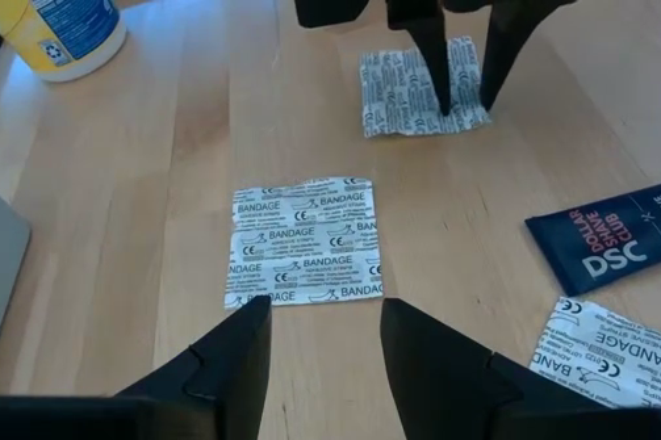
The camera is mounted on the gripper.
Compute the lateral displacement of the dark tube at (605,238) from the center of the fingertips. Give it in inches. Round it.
6 inches to the right.

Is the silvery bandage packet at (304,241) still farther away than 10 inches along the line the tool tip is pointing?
No.

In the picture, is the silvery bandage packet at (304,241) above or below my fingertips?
Above.

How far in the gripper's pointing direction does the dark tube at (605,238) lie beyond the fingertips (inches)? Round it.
4 inches.

